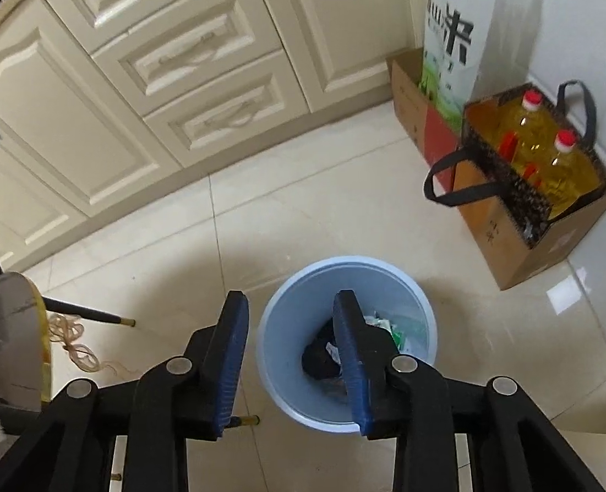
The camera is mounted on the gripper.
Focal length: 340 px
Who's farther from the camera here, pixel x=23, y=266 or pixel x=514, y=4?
The more distant is pixel x=23, y=266.

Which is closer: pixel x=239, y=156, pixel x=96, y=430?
Going with pixel x=96, y=430.

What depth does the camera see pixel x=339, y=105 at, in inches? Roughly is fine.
I'd estimate 35 inches.

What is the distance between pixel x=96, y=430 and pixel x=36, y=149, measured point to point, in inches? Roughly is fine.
I'd say 38 inches.

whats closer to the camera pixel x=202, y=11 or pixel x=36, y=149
Pixel x=202, y=11 is the nearer one.

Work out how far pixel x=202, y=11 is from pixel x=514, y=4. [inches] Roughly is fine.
It comes to 23 inches.

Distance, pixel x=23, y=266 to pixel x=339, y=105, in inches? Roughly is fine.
Estimated: 54 inches.

